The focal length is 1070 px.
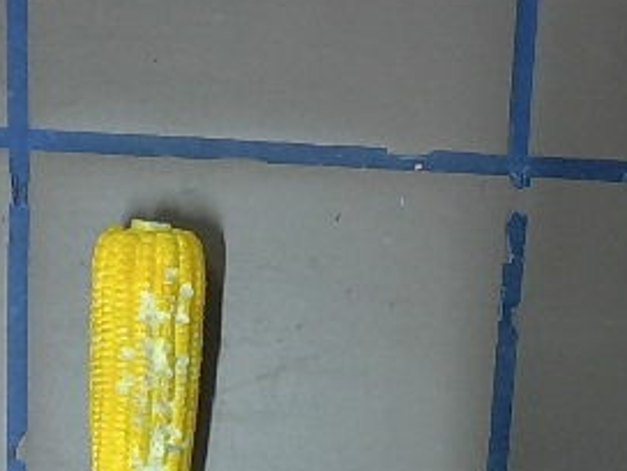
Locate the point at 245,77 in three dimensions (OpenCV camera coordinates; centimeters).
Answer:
(-3.2, -7.3, 51.1)

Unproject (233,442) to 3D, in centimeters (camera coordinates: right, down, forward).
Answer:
(-4.0, 10.3, 52.7)

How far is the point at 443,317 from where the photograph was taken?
0.514m

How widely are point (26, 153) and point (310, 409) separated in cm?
18.3

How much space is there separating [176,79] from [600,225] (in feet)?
0.694

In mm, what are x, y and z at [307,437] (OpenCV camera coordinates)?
(-3, 100, 524)

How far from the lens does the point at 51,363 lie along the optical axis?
53.1cm

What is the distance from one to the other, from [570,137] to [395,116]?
8.3 centimetres

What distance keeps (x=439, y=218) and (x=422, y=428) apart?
0.103 metres

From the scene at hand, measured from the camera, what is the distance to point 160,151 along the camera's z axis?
51.7cm

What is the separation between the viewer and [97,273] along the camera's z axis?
499mm

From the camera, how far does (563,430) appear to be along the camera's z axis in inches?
20.21

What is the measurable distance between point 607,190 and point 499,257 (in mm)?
60

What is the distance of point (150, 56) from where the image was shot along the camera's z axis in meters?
0.514

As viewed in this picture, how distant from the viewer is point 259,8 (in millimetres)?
508

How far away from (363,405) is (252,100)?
0.156 meters

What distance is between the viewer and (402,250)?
0.512 meters

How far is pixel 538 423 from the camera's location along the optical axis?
514 mm
